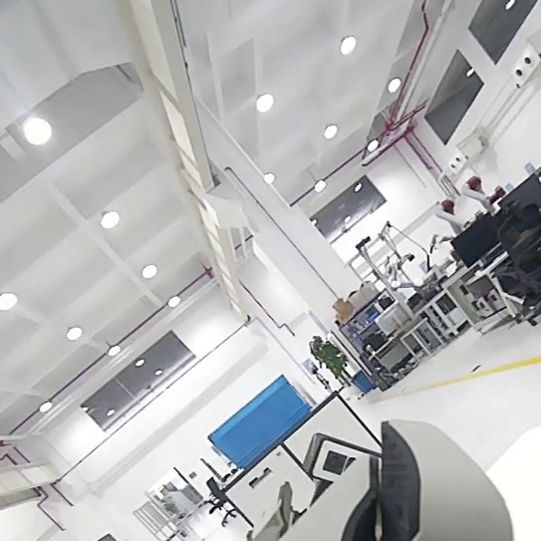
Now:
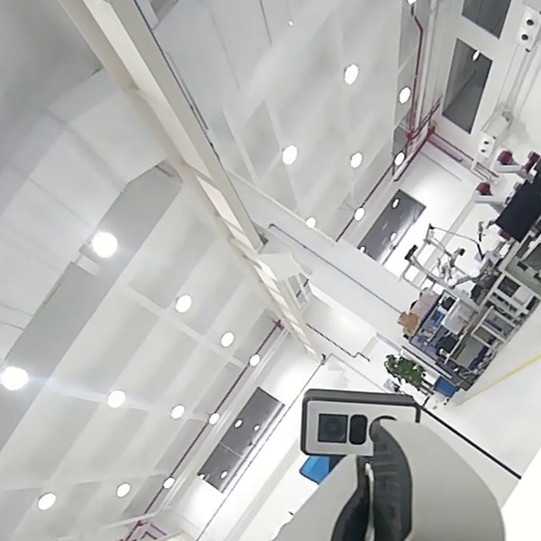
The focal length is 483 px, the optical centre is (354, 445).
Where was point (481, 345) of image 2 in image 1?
[407, 351]
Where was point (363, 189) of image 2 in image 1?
[329, 163]
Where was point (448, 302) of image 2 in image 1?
[386, 301]
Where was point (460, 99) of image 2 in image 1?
[445, 108]
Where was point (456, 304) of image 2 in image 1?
[394, 306]
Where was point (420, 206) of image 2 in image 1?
[381, 199]
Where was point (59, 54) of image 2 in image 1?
out of view
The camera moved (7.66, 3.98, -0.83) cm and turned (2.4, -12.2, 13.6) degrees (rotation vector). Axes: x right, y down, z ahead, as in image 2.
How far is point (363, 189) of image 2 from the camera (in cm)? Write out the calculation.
In image 1: (329, 163)
Lens distortion: small
With the camera's turn undone = (329, 163) rotated by (-2.4, 12.2, -13.6) degrees = (369, 191)
Shift in x = 369 − 363 = 6 px, too small to triangulate
Depth ≈ 678.1 cm
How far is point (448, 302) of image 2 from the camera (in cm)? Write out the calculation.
In image 1: (386, 301)
Lens distortion: small
With the camera's turn undone = (386, 301) rotated by (-2.4, 12.2, -13.6) degrees = (457, 303)
Shift in x = 457 − 448 = 9 px, too small to triangulate
Depth ≈ 591.4 cm
